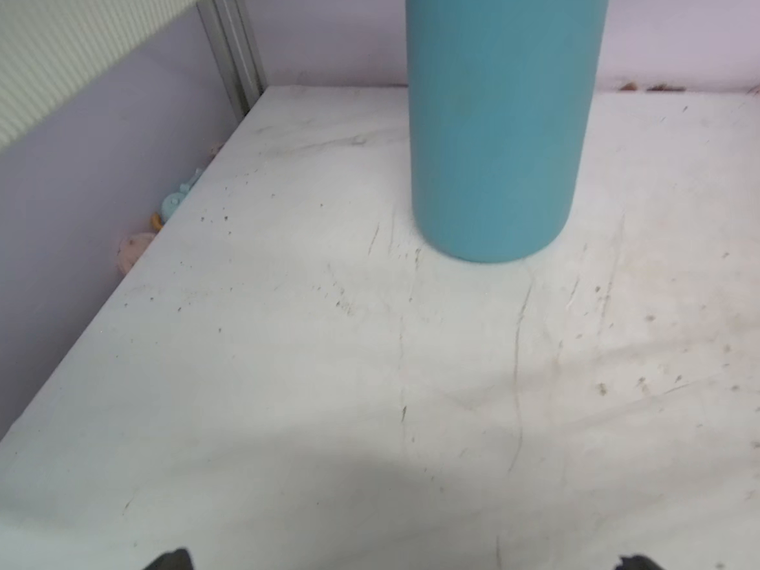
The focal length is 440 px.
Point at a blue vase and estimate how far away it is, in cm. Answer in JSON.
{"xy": [503, 10], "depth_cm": 16.9}
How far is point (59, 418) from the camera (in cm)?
23.4
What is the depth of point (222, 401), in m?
0.232
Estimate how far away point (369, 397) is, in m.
0.225
